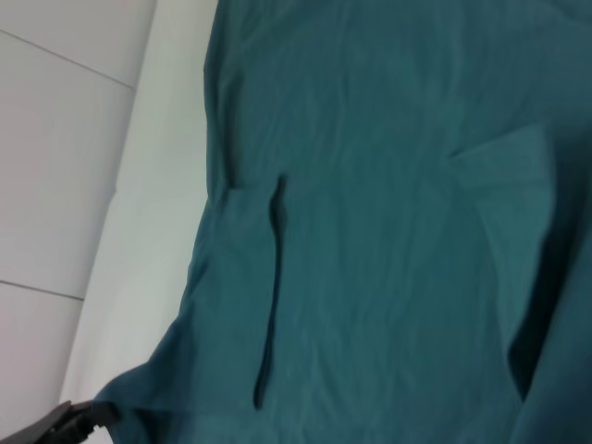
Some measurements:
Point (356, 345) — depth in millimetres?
315 millimetres
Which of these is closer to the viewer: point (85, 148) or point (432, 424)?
point (432, 424)
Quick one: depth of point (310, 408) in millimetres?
331 millimetres
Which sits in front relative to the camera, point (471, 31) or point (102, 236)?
point (471, 31)
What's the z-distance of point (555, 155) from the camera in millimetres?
244 millimetres
